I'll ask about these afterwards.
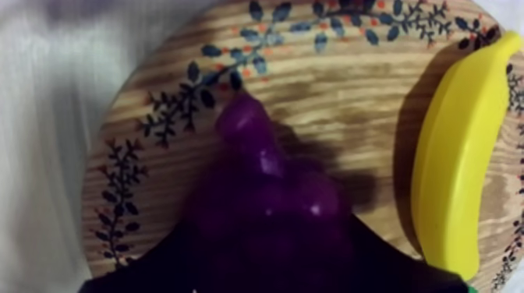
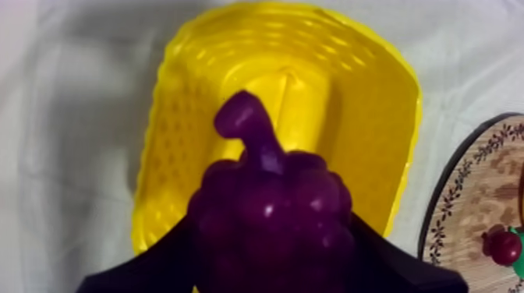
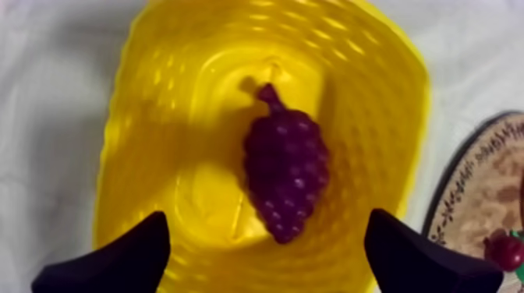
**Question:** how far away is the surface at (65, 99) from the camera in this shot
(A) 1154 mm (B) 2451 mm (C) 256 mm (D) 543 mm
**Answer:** C

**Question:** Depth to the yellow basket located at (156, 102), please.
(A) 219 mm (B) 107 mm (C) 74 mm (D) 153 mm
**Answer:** A

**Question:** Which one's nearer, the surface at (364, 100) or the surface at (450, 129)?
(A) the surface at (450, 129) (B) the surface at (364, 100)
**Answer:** B

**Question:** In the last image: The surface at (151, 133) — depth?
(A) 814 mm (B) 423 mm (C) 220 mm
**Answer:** C

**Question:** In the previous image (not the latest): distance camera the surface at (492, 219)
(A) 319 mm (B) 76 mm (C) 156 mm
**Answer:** A

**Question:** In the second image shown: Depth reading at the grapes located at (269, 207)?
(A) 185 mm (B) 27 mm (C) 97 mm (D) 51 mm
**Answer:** C

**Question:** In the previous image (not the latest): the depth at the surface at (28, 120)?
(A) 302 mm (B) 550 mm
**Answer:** A

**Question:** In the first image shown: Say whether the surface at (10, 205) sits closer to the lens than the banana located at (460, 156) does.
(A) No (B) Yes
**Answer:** A

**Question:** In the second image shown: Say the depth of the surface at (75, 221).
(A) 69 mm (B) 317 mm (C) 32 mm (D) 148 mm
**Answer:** B

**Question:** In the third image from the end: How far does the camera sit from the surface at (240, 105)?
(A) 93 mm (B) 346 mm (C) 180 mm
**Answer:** A

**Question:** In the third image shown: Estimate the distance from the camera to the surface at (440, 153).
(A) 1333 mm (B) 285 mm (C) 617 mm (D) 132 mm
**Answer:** B

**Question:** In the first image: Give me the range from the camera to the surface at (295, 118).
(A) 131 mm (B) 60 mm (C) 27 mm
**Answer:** A

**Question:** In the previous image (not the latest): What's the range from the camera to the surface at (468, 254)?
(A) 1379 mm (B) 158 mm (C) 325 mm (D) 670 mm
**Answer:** C

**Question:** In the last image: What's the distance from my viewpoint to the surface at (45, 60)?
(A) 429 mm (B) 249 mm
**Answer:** B

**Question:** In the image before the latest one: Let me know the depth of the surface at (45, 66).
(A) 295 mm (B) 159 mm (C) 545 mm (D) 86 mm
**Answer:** A

